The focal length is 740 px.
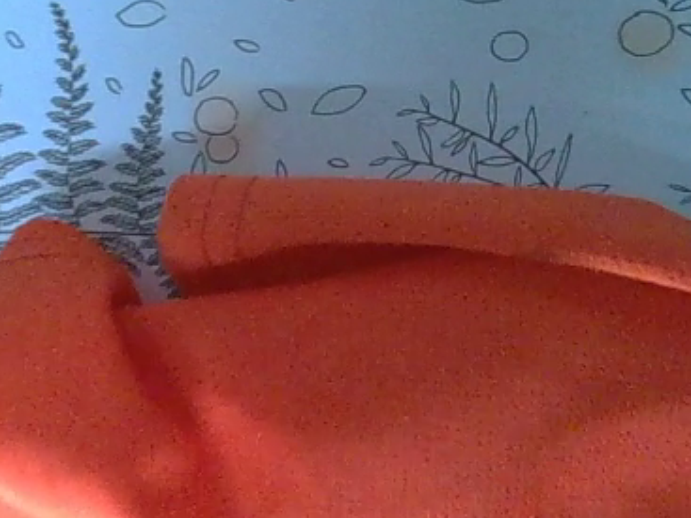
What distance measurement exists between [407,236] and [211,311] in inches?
1.36

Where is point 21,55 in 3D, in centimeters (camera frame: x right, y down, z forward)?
(-6.9, -4.3, 15.4)

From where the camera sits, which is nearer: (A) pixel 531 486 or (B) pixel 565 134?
(A) pixel 531 486

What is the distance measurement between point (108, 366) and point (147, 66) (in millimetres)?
65

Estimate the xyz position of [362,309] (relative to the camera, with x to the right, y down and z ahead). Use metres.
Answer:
(0.003, 0.008, 0.121)

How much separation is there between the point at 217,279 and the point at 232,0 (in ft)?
0.187

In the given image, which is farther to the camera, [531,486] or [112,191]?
[112,191]

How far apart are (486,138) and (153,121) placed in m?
0.066

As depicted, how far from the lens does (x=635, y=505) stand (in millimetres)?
112

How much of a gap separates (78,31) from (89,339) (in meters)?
0.071

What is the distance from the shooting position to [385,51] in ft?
0.462

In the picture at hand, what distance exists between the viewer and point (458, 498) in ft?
0.363

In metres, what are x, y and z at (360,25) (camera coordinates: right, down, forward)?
(0.003, -0.044, 0.142)

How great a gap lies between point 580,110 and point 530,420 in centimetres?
5.7

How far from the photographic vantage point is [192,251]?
12.5cm

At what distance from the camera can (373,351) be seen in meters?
0.118

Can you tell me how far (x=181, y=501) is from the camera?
110mm

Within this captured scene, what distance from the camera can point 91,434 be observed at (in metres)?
0.111

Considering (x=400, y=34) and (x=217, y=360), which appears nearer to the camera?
(x=217, y=360)

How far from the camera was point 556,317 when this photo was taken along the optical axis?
119 mm

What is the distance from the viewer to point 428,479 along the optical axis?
0.111 meters
